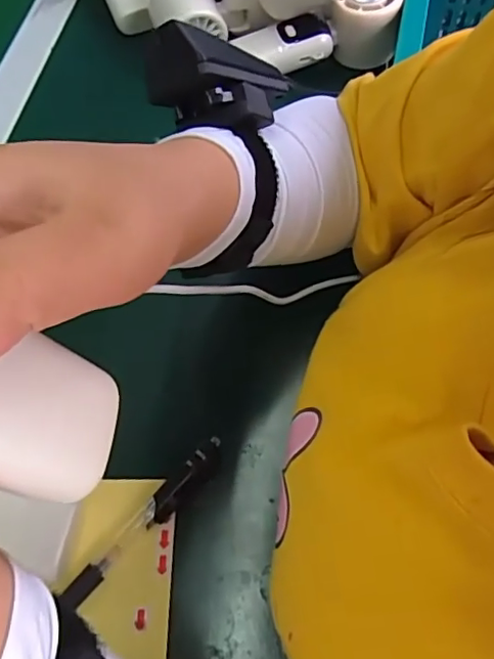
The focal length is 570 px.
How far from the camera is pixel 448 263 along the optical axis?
9.47 inches

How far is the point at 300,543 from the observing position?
0.242 meters

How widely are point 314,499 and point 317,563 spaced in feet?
0.078

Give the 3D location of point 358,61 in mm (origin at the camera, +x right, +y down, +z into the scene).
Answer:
(91, -219, 445)

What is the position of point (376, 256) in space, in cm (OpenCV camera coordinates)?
(7.0, -4.1, 30.8)

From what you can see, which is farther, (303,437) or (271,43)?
(271,43)

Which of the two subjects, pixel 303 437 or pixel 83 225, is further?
pixel 303 437

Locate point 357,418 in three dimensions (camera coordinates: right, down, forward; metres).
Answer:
(0.046, 0.035, 0.247)

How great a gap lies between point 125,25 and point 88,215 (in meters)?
0.414

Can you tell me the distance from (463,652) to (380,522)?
0.047m

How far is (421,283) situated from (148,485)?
184mm

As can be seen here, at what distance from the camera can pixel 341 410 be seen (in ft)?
0.840

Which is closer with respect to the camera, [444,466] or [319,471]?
[444,466]

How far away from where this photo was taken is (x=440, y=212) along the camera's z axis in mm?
270

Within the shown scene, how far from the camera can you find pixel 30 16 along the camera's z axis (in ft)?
1.670

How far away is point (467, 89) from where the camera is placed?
23.9 centimetres

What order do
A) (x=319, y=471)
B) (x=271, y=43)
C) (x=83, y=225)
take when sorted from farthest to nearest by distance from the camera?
(x=271, y=43) → (x=319, y=471) → (x=83, y=225)

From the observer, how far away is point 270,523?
320mm

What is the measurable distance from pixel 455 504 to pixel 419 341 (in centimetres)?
6.7

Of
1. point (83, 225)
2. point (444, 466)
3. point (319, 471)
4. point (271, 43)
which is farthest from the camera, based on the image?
point (271, 43)

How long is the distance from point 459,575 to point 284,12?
398mm

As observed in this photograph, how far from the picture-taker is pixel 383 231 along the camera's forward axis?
29.6 centimetres

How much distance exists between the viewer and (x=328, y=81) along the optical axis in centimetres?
45.3
